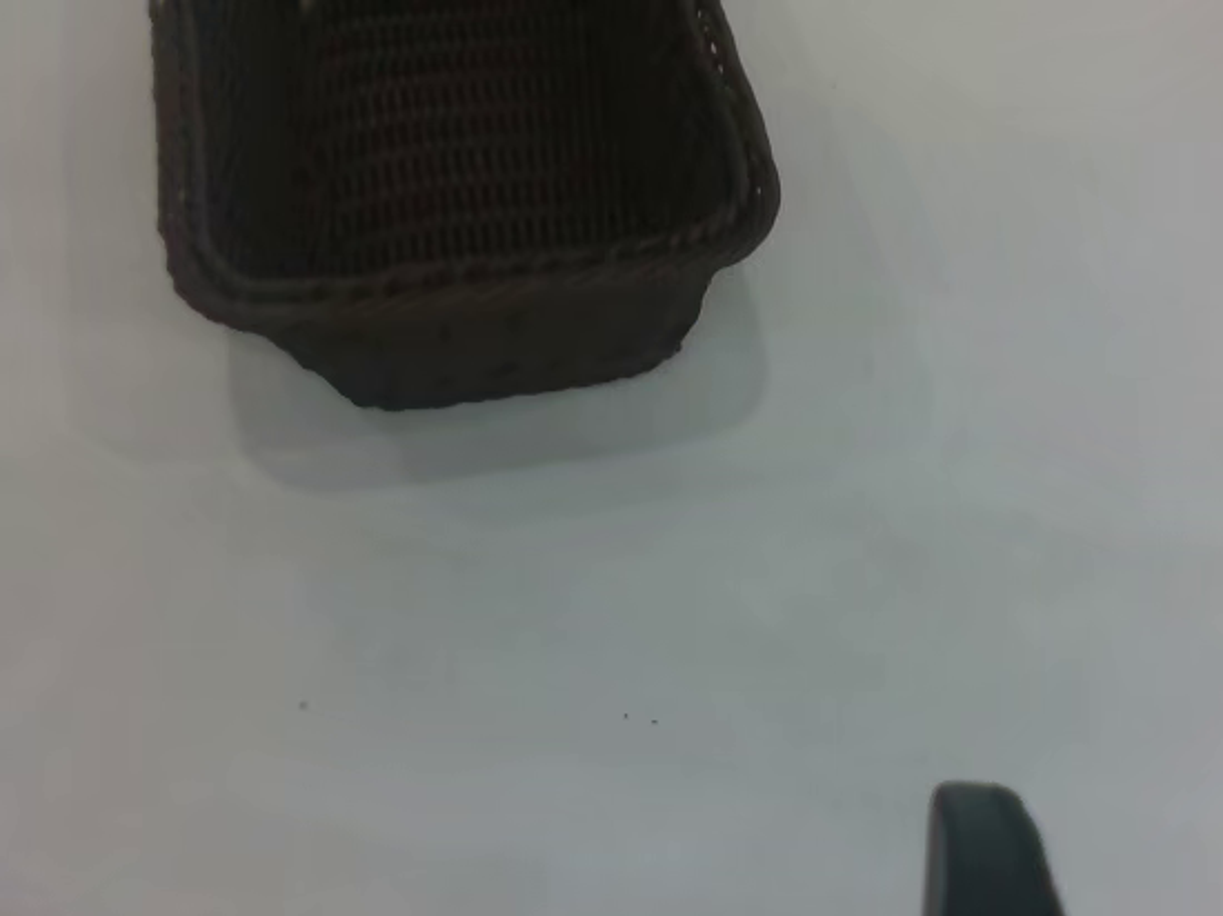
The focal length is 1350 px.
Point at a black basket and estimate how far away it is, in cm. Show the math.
Location: (445, 290)
Endpoints: (158, 205), (779, 205)
Size in the image = 779 - 158 = 621 px
Real size: about 19.9 cm
Depth = focal length * real size / size in the image = 1350 * 19.9 / 621 = 43.3 cm
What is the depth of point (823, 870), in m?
0.44
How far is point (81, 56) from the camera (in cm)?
60.3
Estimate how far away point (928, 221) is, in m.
0.59
